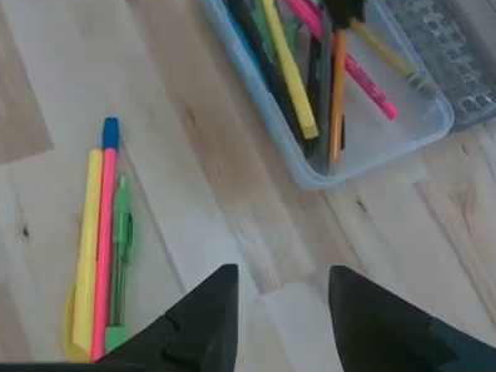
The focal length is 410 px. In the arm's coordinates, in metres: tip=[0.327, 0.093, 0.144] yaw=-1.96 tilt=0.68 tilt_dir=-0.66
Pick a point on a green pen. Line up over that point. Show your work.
Green pen: pixel (122, 213)
Where the gripper would land: (209, 309)
Gap right in the image ≈ -0.058 m
Gap up in the image ≈ 0.058 m
Image right, in the arm's axes = (cos(yaw), sin(yaw)) = (cos(-1.96), sin(-1.96)) = (-0.379, -0.925)
Image up, in the arm's axes = (-sin(yaw), cos(yaw)) = (0.925, -0.379)
Move = gap right * image right + gap up * image up = -0.058 * (-0.379, -0.925) + 0.058 * (0.925, -0.379) = (0.076, 0.032) m
Target = tip + move = (0.327, 0.093) + (0.076, 0.032) = (0.403, 0.125) m
Distance to move = sqrt(0.076^2 + 0.032^2) = 0.082 m
Lined up before moving (within 0.02 m)? 0.082 >= 0.02, so no
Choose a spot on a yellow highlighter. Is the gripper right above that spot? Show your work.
Yellow highlighter: pixel (291, 72)
Where the gripper would land: (209, 309)
Gap right in the image ≈ 0.054 m
Gap up in the image ≈ 0.171 m
Image right, in the arm's axes = (cos(yaw), sin(yaw)) = (cos(-1.96), sin(-1.96)) = (-0.379, -0.925)
Image up, in the arm's axes = (-sin(yaw), cos(yaw)) = (0.925, -0.379)
Move = gap right * image right + gap up * image up = 0.054 * (-0.379, -0.925) + 0.171 * (0.925, -0.379) = (0.138, -0.115) m
Target = tip + move = (0.327, 0.093) + (0.138, -0.115) = (0.465, -0.022) m
Distance to move = sqrt(0.138^2 + (-0.115)^2) = 0.180 m
Lined up (within 0.02 m)? 0.180 >= 0.02, so no
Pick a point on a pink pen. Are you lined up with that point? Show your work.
Pink pen: pixel (304, 9)
Where the gripper would land: (209, 309)
Gap right in the image ≈ 0.068 m
Gap up in the image ≈ 0.233 m
Image right, in the arm's axes = (cos(yaw), sin(yaw)) = (cos(-1.96), sin(-1.96)) = (-0.379, -0.925)
Image up, in the arm's axes = (-sin(yaw), cos(yaw)) = (0.925, -0.379)
Move = gap right * image right + gap up * image up = 0.068 * (-0.379, -0.925) + 0.233 * (0.925, -0.379) = (0.190, -0.151) m
Target = tip + move = (0.327, 0.093) + (0.190, -0.151) = (0.517, -0.058) m
Distance to move = sqrt(0.190^2 + (-0.151)^2) = 0.243 m
Lined up (within 0.02 m)? 0.243 >= 0.02, so no
